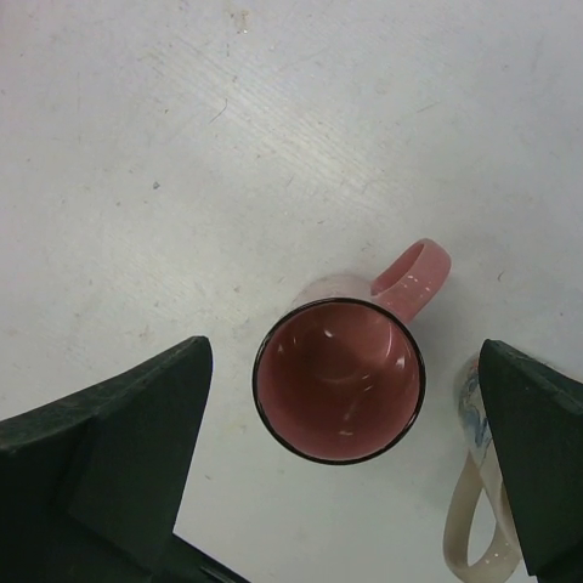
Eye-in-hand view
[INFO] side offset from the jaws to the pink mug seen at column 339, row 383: 0.8 cm to the left.
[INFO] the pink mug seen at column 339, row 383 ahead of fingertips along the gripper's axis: 9.2 cm.
